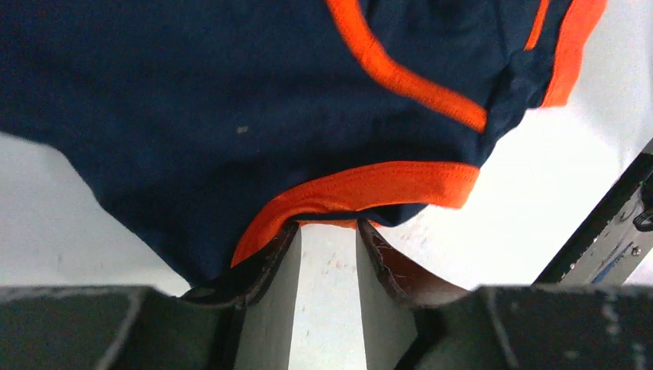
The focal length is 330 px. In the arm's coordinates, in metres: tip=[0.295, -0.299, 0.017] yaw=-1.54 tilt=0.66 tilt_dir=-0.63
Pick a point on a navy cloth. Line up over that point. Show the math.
Navy cloth: at (205, 102)
Spot straight below the gripper: (325, 227)
Offset right in the picture ≈ -0.043 m
Offset up in the picture ≈ 0.057 m
Picture right, in the arm's axes = (cos(yaw), sin(yaw)) = (cos(-1.54), sin(-1.54)) = (0.031, -1.000)
Picture up, in the arm's axes = (-sin(yaw), cos(yaw)) = (1.000, 0.031)
Move = offset right * picture right + offset up * picture up = -0.043 * (0.031, -1.000) + 0.057 * (1.000, 0.031) = (0.056, 0.045) m
Goal = tip + move = (0.295, -0.299) + (0.056, 0.045) = (0.351, -0.254) m
Length of the move = sqrt(0.056^2 + 0.045^2) = 0.072 m
Lined up before moving (within 0.02 m)? 0.072 >= 0.02, so no
